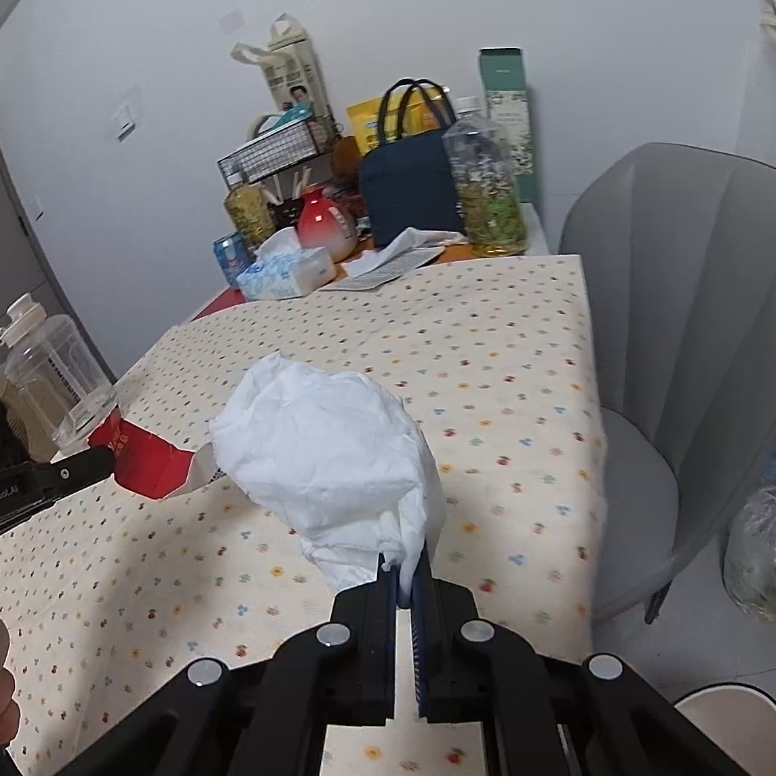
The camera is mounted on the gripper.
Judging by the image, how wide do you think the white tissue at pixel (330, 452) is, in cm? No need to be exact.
~5 cm
